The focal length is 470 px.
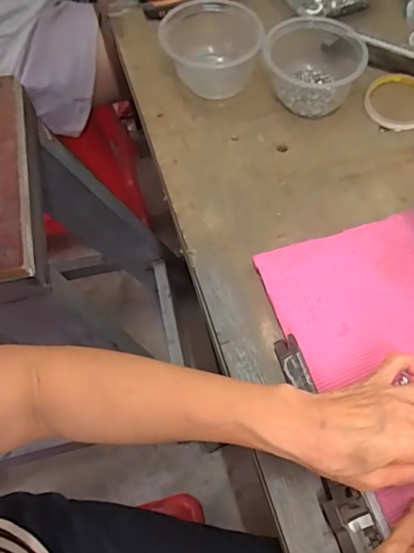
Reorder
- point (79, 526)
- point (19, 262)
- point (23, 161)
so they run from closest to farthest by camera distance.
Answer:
1. point (79, 526)
2. point (19, 262)
3. point (23, 161)

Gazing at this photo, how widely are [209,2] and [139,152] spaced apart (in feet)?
3.08

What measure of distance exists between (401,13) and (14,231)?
590 millimetres

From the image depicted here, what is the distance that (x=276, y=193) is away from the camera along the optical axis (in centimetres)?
52.0

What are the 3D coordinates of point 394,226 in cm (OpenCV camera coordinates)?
(19.7, -5.2, 47.2)

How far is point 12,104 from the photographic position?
665 mm

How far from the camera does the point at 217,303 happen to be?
0.46 meters

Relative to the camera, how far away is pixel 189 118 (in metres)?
0.58

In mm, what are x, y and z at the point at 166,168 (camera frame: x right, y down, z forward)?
(-39, -116, 545)

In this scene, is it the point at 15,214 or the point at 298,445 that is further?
the point at 15,214

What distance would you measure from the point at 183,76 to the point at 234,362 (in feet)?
1.11

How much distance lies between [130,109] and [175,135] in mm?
1003

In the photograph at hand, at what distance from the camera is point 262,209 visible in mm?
511

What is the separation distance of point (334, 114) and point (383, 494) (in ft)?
1.40

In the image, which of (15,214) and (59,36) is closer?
(15,214)

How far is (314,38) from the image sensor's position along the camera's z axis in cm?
57.9

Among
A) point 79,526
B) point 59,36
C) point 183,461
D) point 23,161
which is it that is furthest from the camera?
point 183,461

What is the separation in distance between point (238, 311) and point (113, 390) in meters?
0.15

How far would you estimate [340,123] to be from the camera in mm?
564

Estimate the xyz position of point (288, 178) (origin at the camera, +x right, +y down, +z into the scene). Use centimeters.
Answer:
(9.4, -10.7, 52.6)

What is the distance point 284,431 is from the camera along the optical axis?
0.32m

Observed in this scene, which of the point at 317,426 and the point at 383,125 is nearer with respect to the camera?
the point at 317,426

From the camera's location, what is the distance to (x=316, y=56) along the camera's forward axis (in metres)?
0.59
